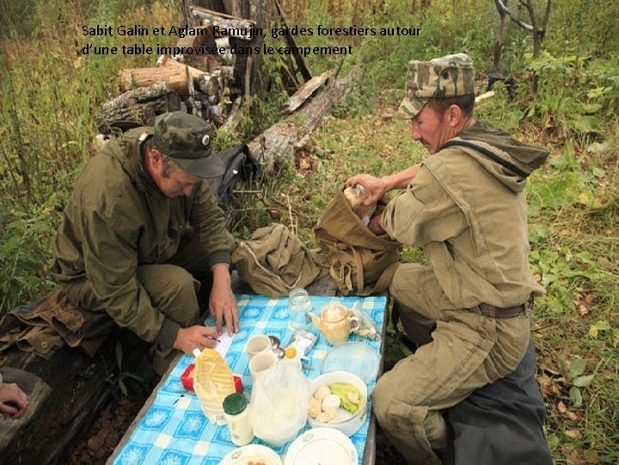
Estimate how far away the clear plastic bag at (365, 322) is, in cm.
248.2
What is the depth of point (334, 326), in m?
2.422
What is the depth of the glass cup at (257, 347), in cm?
233.0
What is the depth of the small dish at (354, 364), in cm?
231.4
